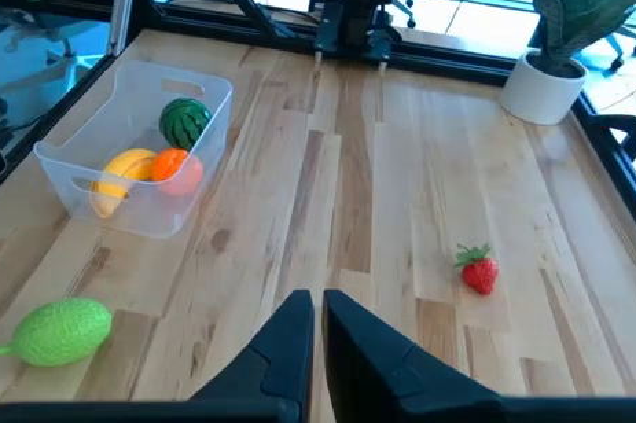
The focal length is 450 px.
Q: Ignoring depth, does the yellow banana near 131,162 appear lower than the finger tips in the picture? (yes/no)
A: No
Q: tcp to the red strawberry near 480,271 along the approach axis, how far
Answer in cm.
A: Approx. 29.3 cm
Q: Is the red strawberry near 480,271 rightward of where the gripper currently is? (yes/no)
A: Yes
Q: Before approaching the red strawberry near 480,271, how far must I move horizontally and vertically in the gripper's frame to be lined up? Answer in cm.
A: Right by 18.7 cm; down by 13.0 cm
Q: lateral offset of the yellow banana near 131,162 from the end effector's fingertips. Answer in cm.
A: Left by 15.2 cm
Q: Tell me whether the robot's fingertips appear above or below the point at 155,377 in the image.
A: Above
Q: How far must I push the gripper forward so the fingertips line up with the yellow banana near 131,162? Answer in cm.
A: Approx. 33.8 cm
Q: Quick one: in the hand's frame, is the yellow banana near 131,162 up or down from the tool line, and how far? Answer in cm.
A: Down by 3.4 cm
